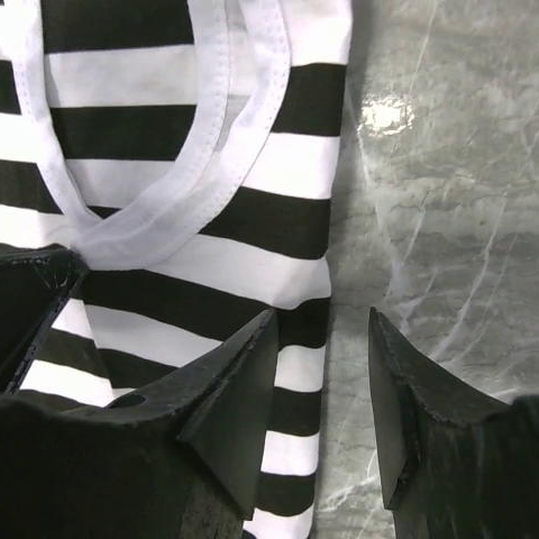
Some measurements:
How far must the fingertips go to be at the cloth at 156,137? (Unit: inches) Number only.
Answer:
3.6
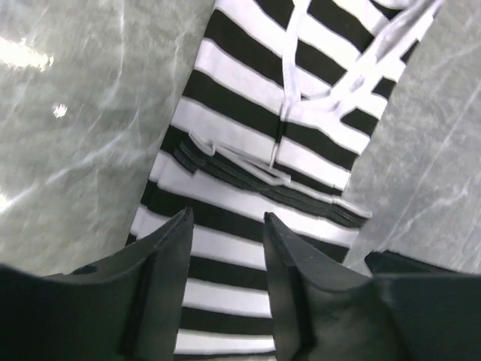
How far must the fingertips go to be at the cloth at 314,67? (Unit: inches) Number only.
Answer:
6.2
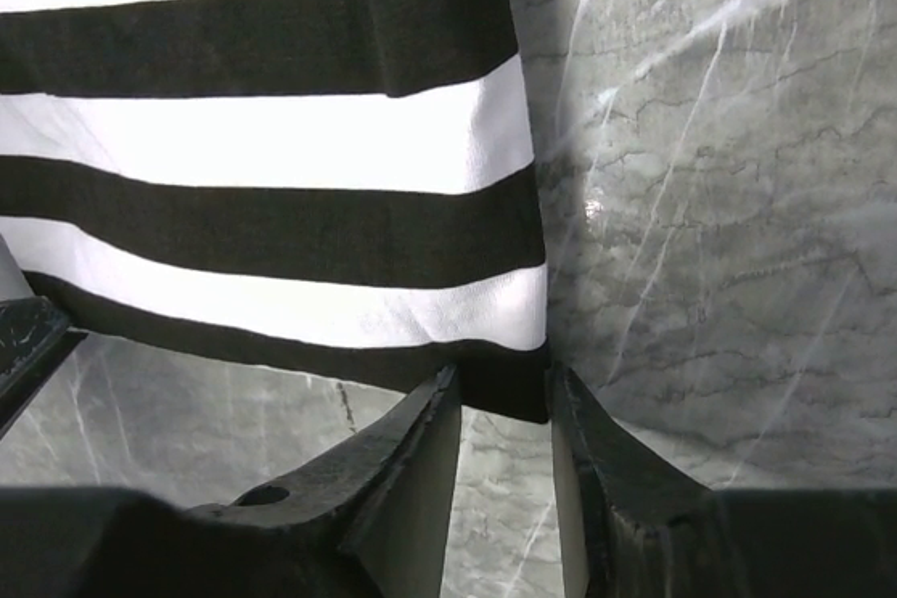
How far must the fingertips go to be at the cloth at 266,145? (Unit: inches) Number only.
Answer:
3.0
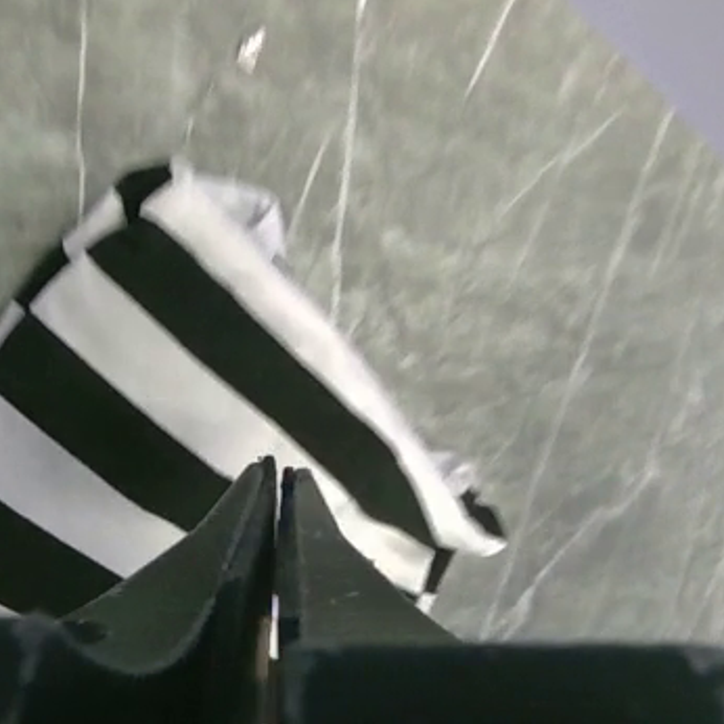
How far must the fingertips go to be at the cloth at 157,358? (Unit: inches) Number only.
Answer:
2.9
